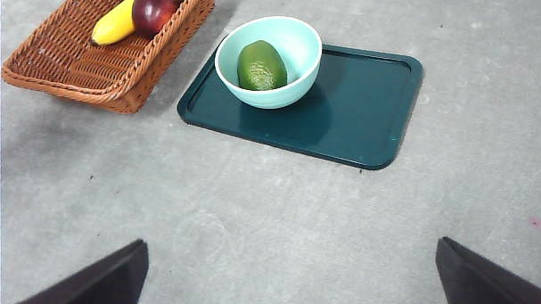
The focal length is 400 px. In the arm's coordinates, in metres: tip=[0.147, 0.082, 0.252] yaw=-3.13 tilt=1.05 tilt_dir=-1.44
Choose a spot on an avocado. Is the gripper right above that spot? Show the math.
Avocado: pixel (260, 65)
Spot straight below the gripper: below the picture
Gap right in the picture ~ -0.071 m
Gap up in the picture ~ 0.306 m
Picture right, in the arm's axes = (cos(yaw), sin(yaw)) = (cos(-3.13), sin(-3.13)) = (-1.000, -0.012)
Picture up, in the arm's axes = (-sin(yaw), cos(yaw)) = (0.012, -1.000)
Move = gap right * picture right + gap up * picture up = -0.071 * (-1.000, -0.012) + 0.306 * (0.012, -1.000) = (0.075, -0.305) m
Target = tip + move = (0.147, 0.082) + (0.075, -0.305) = (0.222, -0.223) m
Length of the move = sqrt(0.075**2 + (-0.305)**2) = 0.314 m
Lined up (within 0.02 m)? 0.314 >= 0.02, so no
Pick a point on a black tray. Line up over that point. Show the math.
Black tray: pixel (365, 112)
Spot straight below the gripper: below the picture
Gap right in the picture ~ 0.038 m
Gap up in the picture ~ 0.264 m
Picture right, in the arm's axes = (cos(yaw), sin(yaw)) = (cos(-3.13), sin(-3.13)) = (-1.000, -0.012)
Picture up, in the arm's axes = (-sin(yaw), cos(yaw)) = (0.012, -1.000)
Move = gap right * picture right + gap up * picture up = 0.038 * (-1.000, -0.012) + 0.264 * (0.012, -1.000) = (-0.035, -0.264) m
Target = tip + move = (0.147, 0.082) + (-0.035, -0.264) = (0.112, -0.182) m
Length of the move = sqrt((-0.035)**2 + (-0.264)**2) = 0.266 m
Lined up already (within 0.02 m)? 0.266 >= 0.02, so no
